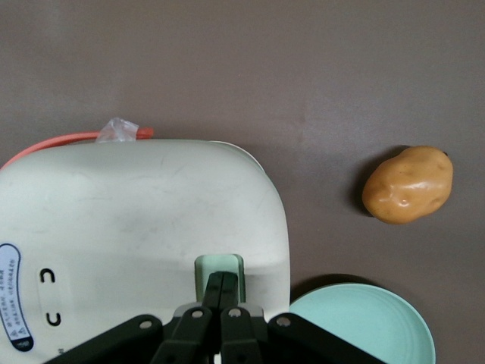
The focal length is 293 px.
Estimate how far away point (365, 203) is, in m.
0.30
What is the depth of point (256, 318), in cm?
10.9
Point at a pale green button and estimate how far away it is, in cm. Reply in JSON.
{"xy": [221, 268], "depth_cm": 15.4}
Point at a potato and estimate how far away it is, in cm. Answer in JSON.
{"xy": [408, 184], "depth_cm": 27.5}
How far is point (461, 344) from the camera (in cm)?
35.5
